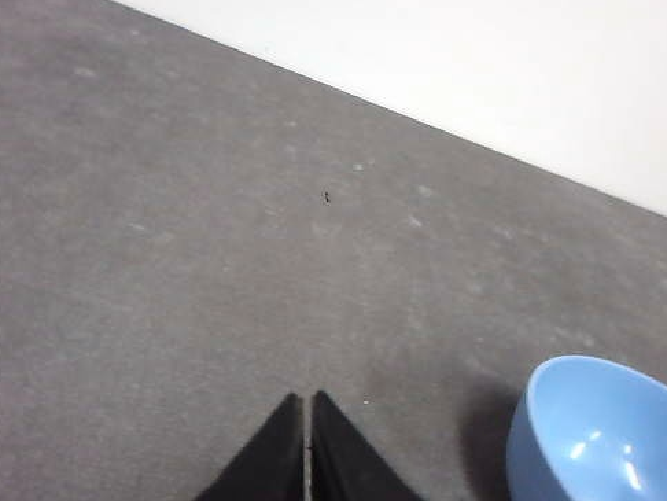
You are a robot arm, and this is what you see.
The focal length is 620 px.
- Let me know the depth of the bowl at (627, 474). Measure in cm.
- Approx. 32 cm.
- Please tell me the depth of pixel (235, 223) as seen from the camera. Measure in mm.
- Approx. 395 mm.
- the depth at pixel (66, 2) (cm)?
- Approx. 61 cm.
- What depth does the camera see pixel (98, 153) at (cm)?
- Approx. 40 cm.
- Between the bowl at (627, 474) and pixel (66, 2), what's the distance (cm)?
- Approx. 61 cm.
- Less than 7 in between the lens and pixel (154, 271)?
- No.
